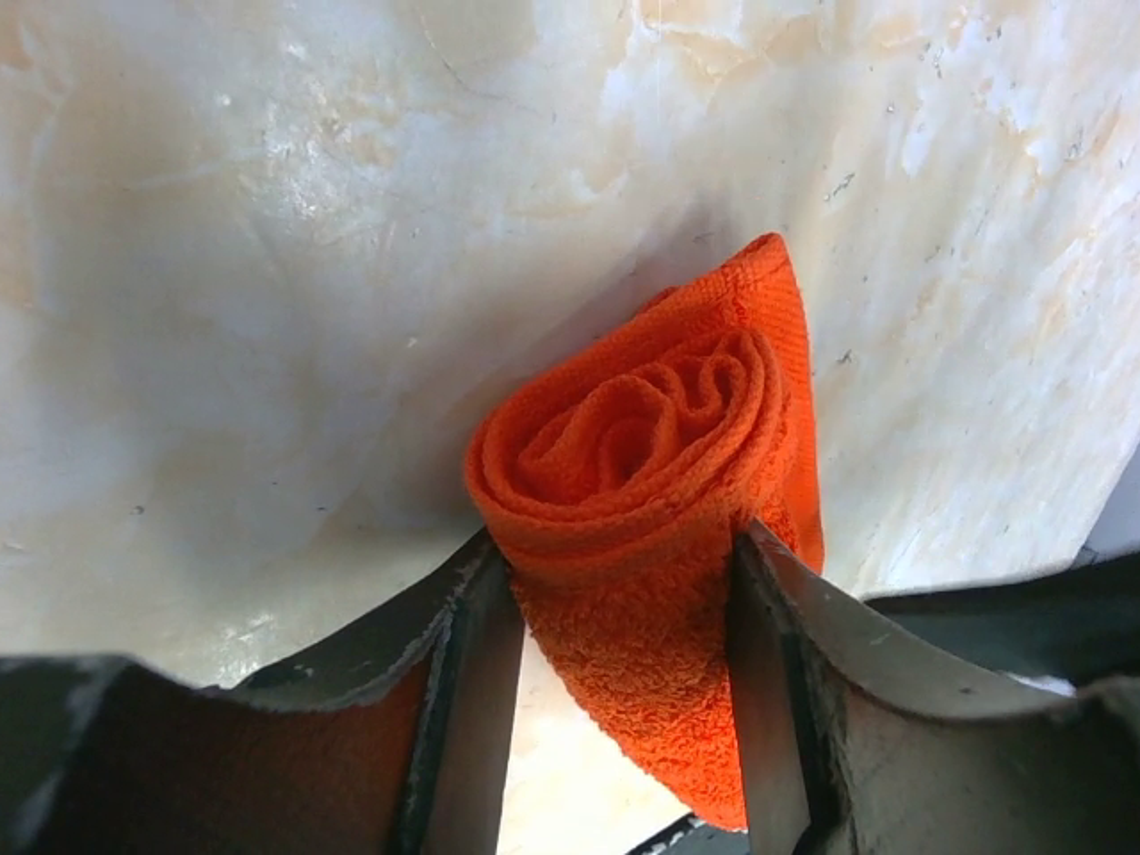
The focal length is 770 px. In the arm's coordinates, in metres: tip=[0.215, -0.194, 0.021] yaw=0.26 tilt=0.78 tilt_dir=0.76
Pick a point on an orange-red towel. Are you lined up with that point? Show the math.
Orange-red towel: at (647, 446)
Where the gripper would land, going straight down: (571, 492)
Error right in the picture ≈ -0.002 m
Error up in the picture ≈ 0.023 m
Picture right, in the arm's axes = (cos(yaw), sin(yaw)) = (cos(0.26), sin(0.26)) = (0.966, 0.257)
Picture up, in the arm's axes = (-sin(yaw), cos(yaw)) = (-0.257, 0.966)
Move = error right × picture right + error up × picture up = -0.002 × (0.966, 0.257) + 0.023 × (-0.257, 0.966) = (-0.008, 0.022) m
New position = tip + move = (0.215, -0.194) + (-0.008, 0.022) = (0.207, -0.172) m
Distance to move = √((-0.008)² + 0.022²) = 0.023 m
Lined up (within 0.02 m)? 0.023 ≥ 0.02, so no
